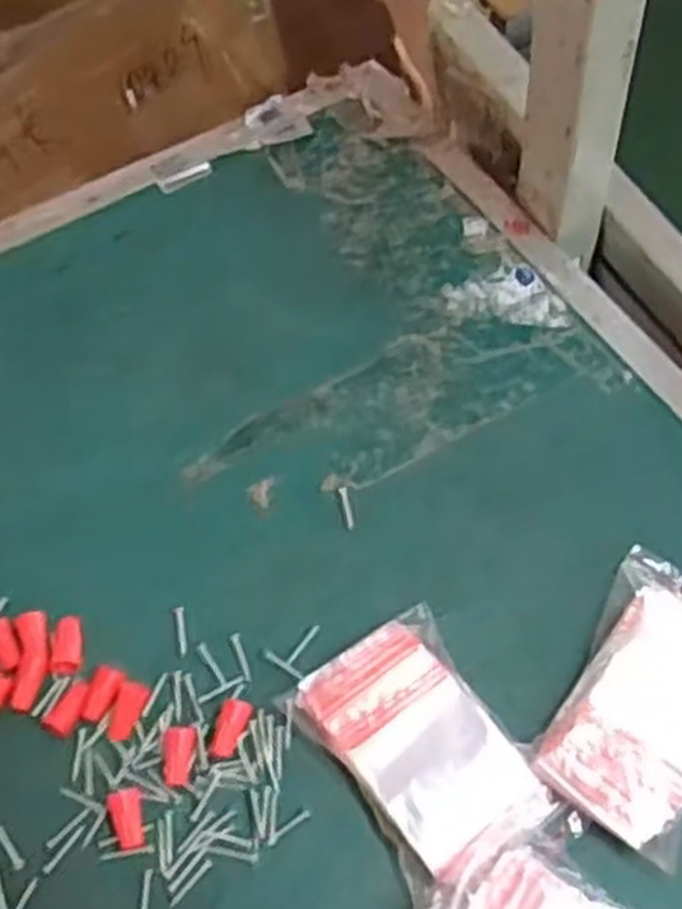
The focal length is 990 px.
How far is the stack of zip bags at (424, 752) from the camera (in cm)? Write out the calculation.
Endpoints: (347, 648), (491, 857)
Physical span ≈ 10.1 cm
Span in pixels = √((491 − 347)² + (857 − 648)²) = 254 px
Distance = focal length × physical span / span in pixels = 990 × 10.1 / 254 = 39.4 cm
